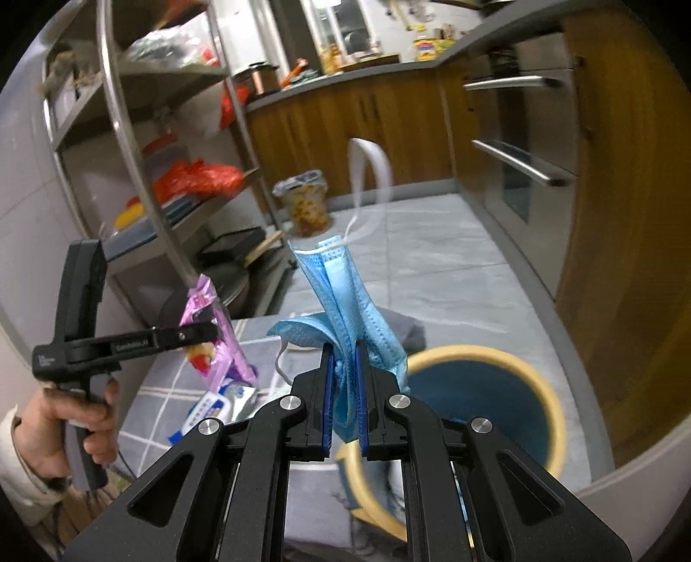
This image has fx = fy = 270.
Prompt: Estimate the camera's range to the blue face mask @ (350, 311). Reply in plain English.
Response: I'd estimate 12.1 cm.

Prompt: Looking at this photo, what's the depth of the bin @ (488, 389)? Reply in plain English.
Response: It's about 32.4 cm away.

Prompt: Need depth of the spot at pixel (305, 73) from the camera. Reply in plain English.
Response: Approximately 151.6 cm.

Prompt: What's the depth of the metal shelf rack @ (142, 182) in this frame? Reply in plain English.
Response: That's 37.5 cm.

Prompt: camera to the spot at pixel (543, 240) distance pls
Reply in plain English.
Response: 52.2 cm from the camera.

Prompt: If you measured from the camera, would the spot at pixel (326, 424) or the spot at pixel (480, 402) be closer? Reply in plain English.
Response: Pretty sure it's the spot at pixel (326, 424).

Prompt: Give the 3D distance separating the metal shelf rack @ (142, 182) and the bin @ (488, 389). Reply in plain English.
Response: That's roughly 70.1 cm.

